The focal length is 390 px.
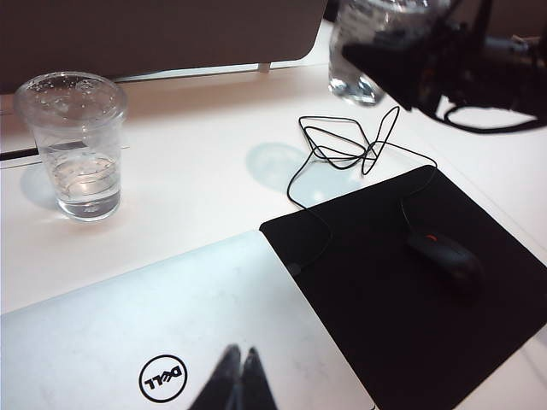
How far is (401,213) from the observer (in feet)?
1.884

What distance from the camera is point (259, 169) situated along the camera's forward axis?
57.5 centimetres

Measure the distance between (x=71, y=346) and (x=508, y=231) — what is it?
23.87 inches

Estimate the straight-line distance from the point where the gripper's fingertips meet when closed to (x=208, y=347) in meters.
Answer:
0.294

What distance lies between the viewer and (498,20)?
101.2 cm

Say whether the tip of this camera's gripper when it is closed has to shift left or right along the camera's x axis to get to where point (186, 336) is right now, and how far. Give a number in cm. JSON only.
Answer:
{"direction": "left", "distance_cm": 8.0}

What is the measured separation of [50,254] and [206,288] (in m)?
0.169

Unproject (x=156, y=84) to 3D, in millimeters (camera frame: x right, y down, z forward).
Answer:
(-210, -207, 659)

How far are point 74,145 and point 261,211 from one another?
23.8cm

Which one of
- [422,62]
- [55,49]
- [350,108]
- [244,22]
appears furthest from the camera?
[350,108]

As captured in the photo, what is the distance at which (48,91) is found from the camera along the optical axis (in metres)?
0.365

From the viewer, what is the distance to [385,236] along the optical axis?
535 mm

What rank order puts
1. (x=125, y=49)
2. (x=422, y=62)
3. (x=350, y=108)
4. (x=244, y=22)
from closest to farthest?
(x=422, y=62) → (x=125, y=49) → (x=244, y=22) → (x=350, y=108)

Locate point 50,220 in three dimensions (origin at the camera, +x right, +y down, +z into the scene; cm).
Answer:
(-26.0, 1.7, 44.0)

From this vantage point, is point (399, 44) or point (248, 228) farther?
point (248, 228)

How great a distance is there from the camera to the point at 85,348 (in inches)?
13.46

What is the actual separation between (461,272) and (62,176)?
0.469 metres

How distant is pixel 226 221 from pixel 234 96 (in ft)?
0.940

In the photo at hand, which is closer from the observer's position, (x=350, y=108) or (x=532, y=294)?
(x=532, y=294)

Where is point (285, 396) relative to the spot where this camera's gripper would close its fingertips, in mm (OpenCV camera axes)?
(14, 136, 259)

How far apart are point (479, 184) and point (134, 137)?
0.569m

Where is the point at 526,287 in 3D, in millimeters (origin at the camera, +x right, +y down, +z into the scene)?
(336, 111, 532)

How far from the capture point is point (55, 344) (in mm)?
338

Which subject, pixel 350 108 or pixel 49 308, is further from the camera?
pixel 350 108

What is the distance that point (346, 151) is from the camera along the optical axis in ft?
2.145

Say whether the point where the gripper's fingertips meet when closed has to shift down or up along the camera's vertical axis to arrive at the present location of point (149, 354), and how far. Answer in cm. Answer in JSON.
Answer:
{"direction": "down", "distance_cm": 9.5}

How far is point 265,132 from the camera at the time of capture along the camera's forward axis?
2.094 feet
